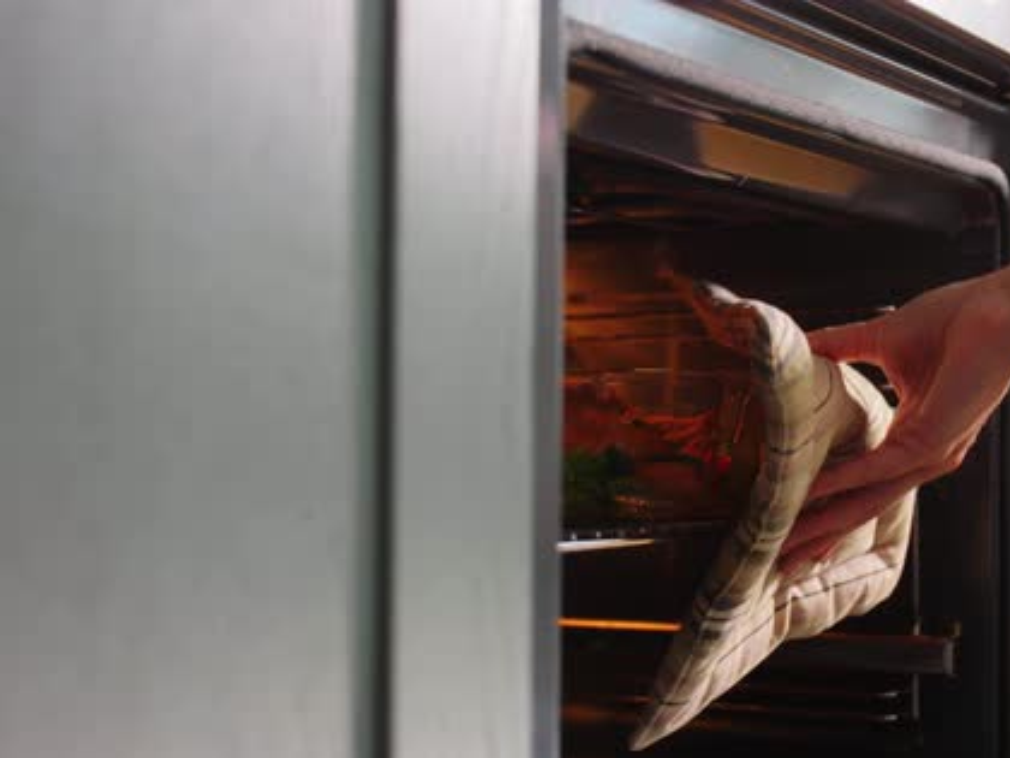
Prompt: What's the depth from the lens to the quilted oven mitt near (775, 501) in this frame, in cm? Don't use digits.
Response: one hundred twenty-seven centimetres

